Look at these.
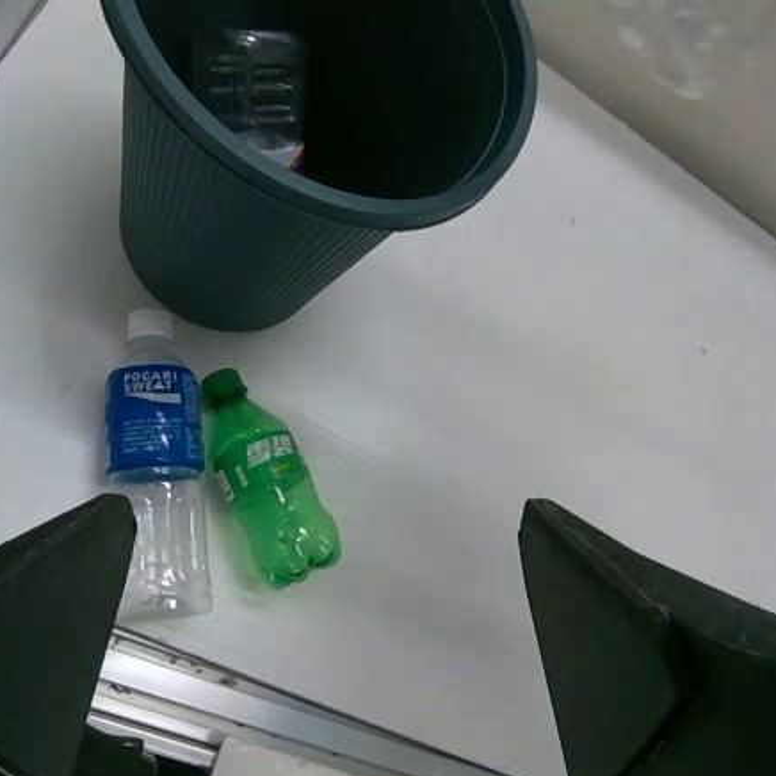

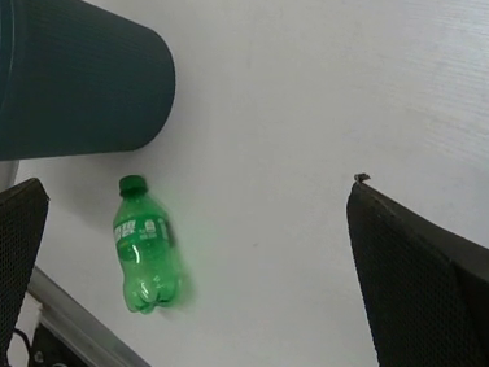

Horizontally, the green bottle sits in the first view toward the left.
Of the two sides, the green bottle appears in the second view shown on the left.
